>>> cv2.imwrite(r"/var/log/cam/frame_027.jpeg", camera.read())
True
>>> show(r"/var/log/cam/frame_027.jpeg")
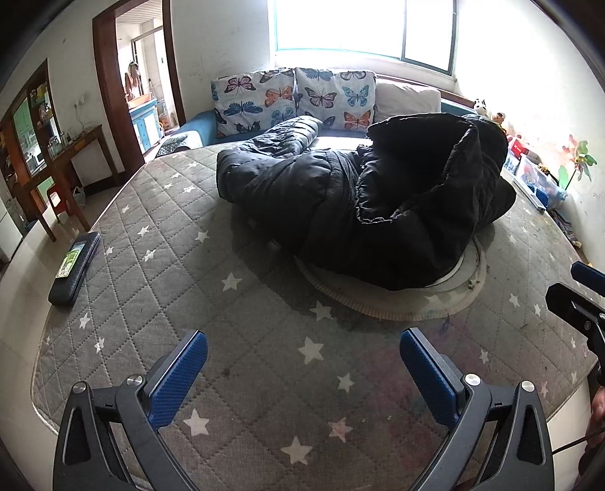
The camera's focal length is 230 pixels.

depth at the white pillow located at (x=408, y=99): 1.308 m
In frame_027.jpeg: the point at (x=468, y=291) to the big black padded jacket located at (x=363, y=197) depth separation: 0.053 m
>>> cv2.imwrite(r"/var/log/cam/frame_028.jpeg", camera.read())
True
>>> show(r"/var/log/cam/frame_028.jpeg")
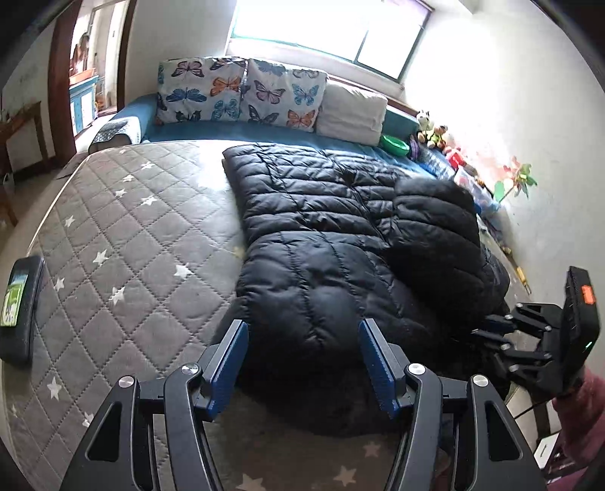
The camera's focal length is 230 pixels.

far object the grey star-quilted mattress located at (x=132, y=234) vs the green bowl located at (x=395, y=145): the green bowl
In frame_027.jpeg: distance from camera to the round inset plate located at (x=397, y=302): 0.231 m
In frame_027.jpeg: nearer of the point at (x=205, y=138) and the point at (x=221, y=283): the point at (x=221, y=283)
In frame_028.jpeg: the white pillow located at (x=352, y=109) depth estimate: 1.473 m
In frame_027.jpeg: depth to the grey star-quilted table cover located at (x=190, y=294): 0.246 m
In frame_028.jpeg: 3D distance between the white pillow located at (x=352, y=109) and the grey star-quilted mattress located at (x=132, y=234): 1.749 m
